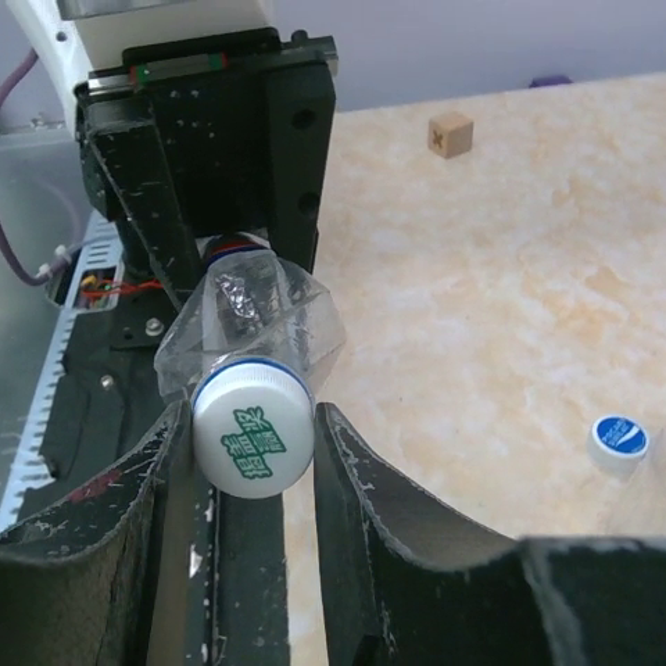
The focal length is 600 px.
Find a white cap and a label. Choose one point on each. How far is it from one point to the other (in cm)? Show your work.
White cap: at (251, 401), depth ≈ 13.6 cm
Label: at (255, 443), depth ≈ 13.9 cm
Offset in the image plane ≈ 1.0 cm
Depth offset = 13.9 - 13.6 = 0.3 cm
Total distance = √(offset in the image plane² + depth offset²) = √(1.0² + 0.3²) = 1.0 cm
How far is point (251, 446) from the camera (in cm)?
13.9
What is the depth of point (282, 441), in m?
0.139
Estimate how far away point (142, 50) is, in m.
0.182
